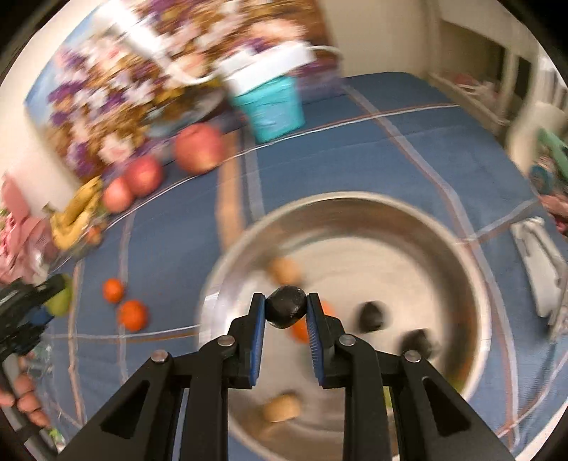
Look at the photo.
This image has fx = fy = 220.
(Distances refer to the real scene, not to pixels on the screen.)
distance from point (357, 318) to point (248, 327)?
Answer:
Approximately 4.5in
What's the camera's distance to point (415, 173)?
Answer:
Approximately 7.9in
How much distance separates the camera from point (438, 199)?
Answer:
Approximately 6.9in
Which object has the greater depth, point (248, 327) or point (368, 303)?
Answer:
Point (368, 303)
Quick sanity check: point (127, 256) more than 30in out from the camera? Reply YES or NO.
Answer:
NO
